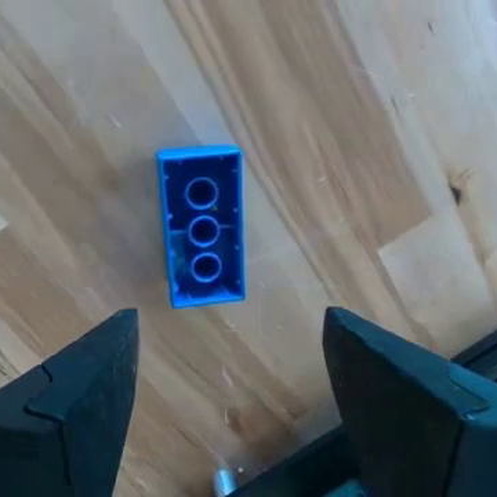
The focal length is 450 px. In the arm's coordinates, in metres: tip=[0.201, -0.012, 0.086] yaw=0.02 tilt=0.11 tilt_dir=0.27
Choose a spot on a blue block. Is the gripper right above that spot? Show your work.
Blue block: at (199, 170)
Where the gripper would land: (200, 230)
Gap right in the image ~ 0.000 m
Gap up in the image ~ 0.025 m
Image right, in the arm's axes = (cos(yaw), sin(yaw)) = (cos(0.02), sin(0.02)) = (1.000, 0.020)
Image up, in the arm's axes = (-sin(yaw), cos(yaw)) = (-0.020, 1.000)
Move = gap right * image right + gap up * image up = 0.000 * (1.000, 0.020) + 0.025 * (-0.020, 1.000) = (-0.001, 0.025) m
Target = tip + move = (0.201, -0.012) + (-0.001, 0.025) = (0.200, 0.013) m
Distance to move = sqrt((-0.001)**2 + 0.025**2) = 0.025 m
Lined up (within 0.02 m)? 0.025 >= 0.02, so no
